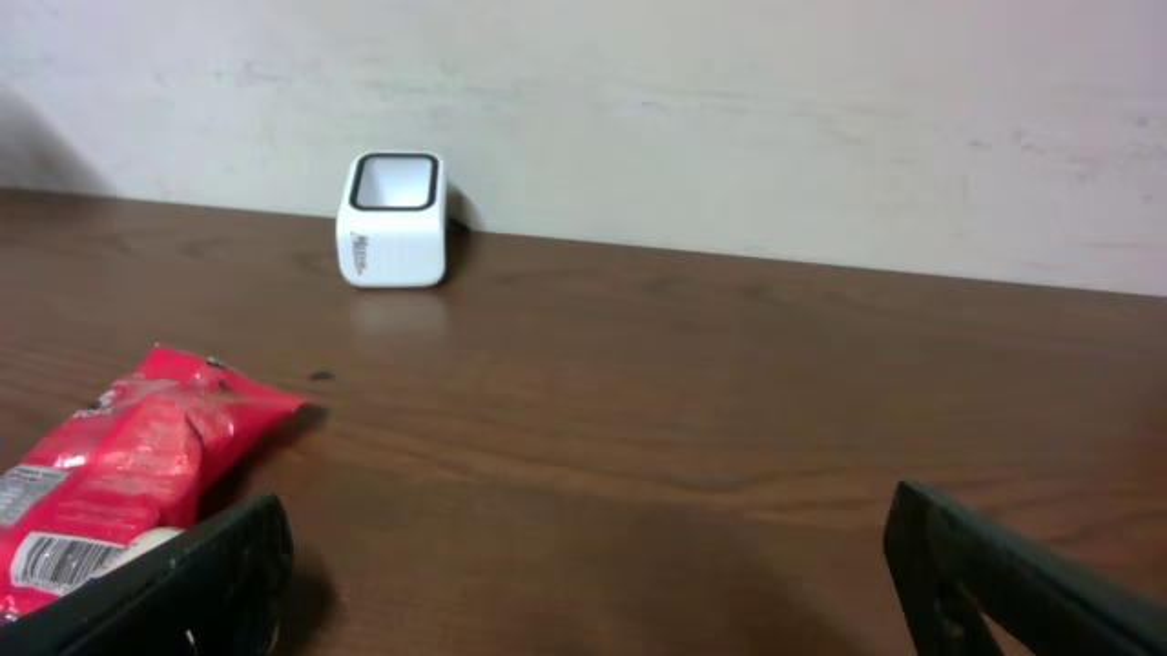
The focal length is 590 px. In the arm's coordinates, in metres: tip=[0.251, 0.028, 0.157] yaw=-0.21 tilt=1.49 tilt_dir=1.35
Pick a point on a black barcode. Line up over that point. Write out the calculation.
Black barcode: at (59, 558)
Where the gripper would land: below the image
Gap right in the image ≈ -0.203 m
Gap up in the image ≈ 0.093 m
Image right, in the arm's axes = (cos(yaw), sin(yaw)) = (cos(-0.21), sin(-0.21)) = (0.978, -0.208)
Image up, in the arm's axes = (-sin(yaw), cos(yaw)) = (0.208, 0.978)
Move = gap right × image right + gap up × image up = -0.203 × (0.978, -0.208) + 0.093 × (0.208, 0.978) = (-0.179, 0.133) m
Goal = tip + move = (0.251, 0.028) + (-0.179, 0.133) = (0.072, 0.161) m
Length of the move = √((-0.179)² + 0.133²) = 0.223 m
Lined up before the move (within 0.02 m)? 0.223 ≥ 0.02, so no
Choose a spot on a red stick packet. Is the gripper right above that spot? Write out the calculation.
Red stick packet: at (112, 480)
Where the gripper would land: below the image
Gap right in the image ≈ -0.207 m
Gap up in the image ≈ 0.131 m
Image right, in the arm's axes = (cos(yaw), sin(yaw)) = (cos(-0.21), sin(-0.21)) = (0.978, -0.208)
Image up, in the arm's axes = (-sin(yaw), cos(yaw)) = (0.208, 0.978)
Move = gap right × image right + gap up × image up = -0.207 × (0.978, -0.208) + 0.131 × (0.208, 0.978) = (-0.175, 0.171) m
Goal = tip + move = (0.251, 0.028) + (-0.175, 0.171) = (0.076, 0.199) m
Length of the move = √((-0.175)² + 0.171²) = 0.245 m
Lined up (within 0.02 m)? 0.245 ≥ 0.02, so no
